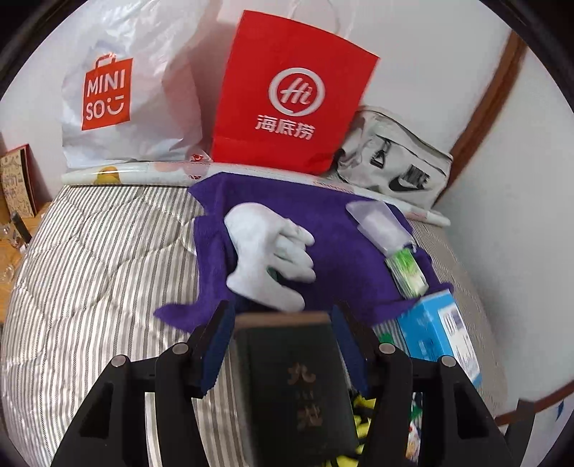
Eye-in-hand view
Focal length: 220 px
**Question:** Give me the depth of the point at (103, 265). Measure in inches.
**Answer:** 7.3 inches

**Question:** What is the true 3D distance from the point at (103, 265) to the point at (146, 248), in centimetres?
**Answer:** 5.9 centimetres

